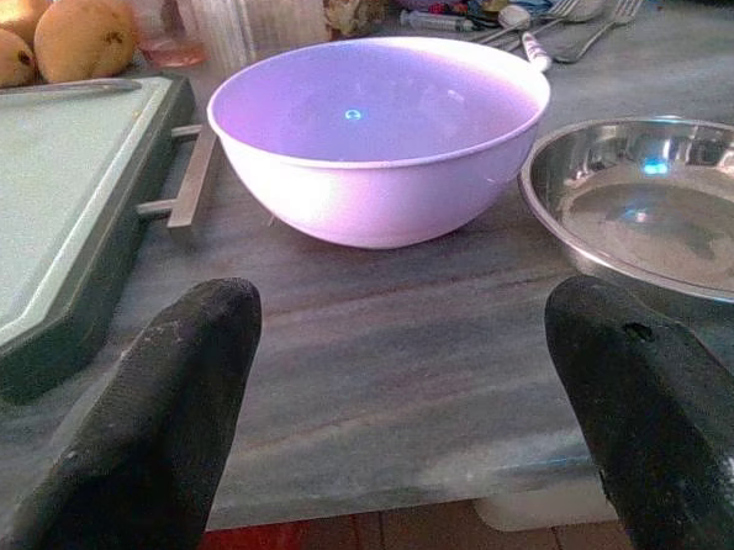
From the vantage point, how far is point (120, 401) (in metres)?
0.06

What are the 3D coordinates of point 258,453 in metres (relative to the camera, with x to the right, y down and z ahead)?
(-0.033, 0.054, 0.150)

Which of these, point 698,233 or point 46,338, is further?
point 698,233

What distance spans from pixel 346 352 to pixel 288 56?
156mm

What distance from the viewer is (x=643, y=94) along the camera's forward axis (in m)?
0.33

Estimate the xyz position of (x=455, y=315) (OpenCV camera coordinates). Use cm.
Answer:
(3.4, 1.5, 18.7)

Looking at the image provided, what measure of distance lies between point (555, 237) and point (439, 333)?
5.5 centimetres

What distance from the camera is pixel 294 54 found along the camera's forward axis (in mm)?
248

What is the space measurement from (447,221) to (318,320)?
0.199 ft

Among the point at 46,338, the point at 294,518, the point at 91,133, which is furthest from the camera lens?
the point at 91,133

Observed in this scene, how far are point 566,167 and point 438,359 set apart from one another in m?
0.12

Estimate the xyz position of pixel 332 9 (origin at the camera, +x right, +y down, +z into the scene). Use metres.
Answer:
(-0.029, -0.225, 0.422)

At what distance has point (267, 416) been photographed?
0.524 feet

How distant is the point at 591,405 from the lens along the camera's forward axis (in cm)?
8.2

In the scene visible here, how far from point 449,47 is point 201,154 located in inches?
5.63

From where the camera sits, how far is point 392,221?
6.93 inches

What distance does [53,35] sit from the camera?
0.38m

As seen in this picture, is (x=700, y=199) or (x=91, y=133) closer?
(x=700, y=199)

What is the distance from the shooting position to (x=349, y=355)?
176 mm

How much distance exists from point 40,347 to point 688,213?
0.863ft

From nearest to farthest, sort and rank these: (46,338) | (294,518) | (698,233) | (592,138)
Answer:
(294,518) → (46,338) → (698,233) → (592,138)

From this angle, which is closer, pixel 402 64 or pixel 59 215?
pixel 59 215

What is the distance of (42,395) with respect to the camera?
0.17m
